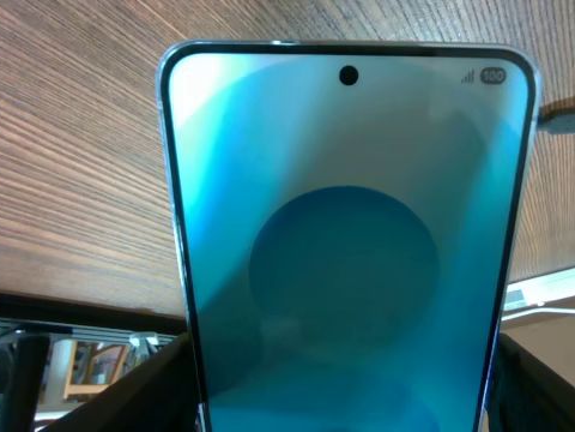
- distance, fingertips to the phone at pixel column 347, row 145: 5cm
